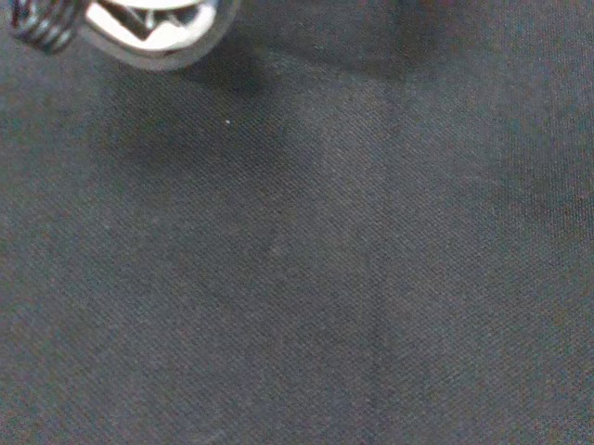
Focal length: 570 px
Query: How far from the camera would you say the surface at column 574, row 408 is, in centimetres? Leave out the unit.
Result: 11.0
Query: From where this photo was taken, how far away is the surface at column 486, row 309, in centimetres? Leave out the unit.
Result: 11.5
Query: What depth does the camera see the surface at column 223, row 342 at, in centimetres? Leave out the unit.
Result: 10.7
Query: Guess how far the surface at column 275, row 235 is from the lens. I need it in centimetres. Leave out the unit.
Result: 11.5
